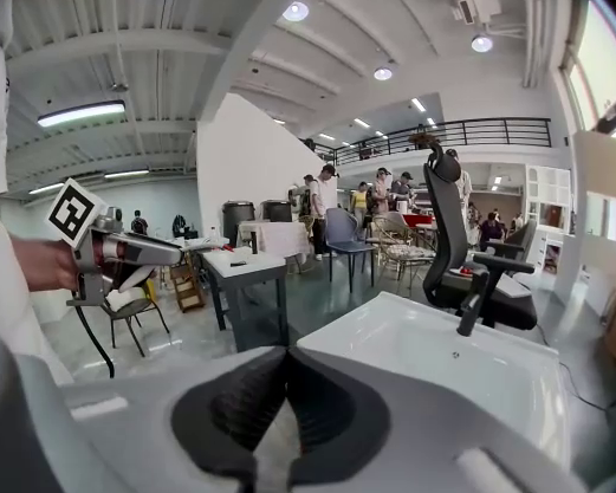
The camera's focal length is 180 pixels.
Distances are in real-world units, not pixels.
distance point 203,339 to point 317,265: 1.8 meters.
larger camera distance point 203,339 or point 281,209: Point 281,209.
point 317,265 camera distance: 2.7 meters.
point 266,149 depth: 3.8 meters.
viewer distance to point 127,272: 0.2 meters.
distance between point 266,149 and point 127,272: 4.3 meters.
